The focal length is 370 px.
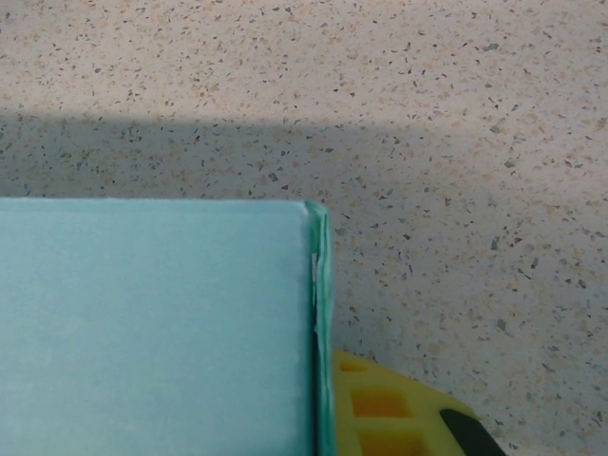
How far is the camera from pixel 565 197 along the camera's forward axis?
0.15 metres

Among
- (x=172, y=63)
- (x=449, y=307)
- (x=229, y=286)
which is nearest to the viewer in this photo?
(x=229, y=286)

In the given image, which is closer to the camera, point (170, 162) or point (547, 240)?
point (547, 240)

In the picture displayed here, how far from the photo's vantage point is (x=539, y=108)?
0.536 ft

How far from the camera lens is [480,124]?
16.5cm

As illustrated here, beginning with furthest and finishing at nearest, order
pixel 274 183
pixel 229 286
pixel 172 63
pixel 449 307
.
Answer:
pixel 172 63 > pixel 274 183 > pixel 449 307 > pixel 229 286

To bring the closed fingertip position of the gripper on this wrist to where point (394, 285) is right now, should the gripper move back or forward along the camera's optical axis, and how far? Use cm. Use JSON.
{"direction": "forward", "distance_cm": 5.7}

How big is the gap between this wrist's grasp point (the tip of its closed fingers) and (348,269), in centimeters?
6.6

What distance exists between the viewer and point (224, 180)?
173 millimetres

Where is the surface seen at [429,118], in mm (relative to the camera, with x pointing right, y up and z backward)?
(57, 52, -169)

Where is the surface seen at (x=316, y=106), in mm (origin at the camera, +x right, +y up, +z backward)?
(5, 60, -178)

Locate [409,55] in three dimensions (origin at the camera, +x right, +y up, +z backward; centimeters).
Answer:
(5.1, 8.6, -17.9)

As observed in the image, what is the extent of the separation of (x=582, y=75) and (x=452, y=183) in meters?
0.08

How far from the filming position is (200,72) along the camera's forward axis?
19.2 cm

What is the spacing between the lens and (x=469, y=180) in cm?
15.8

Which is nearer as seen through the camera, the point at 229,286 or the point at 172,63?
the point at 229,286

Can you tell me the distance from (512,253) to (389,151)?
0.07 metres

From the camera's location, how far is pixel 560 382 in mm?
133

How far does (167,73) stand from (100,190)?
70mm

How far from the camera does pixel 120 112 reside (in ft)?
0.63

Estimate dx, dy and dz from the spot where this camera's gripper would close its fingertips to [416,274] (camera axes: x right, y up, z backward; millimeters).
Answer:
(44, 18, -57)

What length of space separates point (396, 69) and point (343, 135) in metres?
0.04

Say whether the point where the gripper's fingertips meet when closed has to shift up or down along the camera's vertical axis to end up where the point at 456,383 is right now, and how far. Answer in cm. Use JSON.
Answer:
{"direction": "down", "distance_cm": 2.2}

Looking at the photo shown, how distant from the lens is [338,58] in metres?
0.18

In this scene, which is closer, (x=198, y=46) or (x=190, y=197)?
(x=190, y=197)

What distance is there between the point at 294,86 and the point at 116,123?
0.09 m

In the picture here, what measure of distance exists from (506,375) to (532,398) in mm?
11
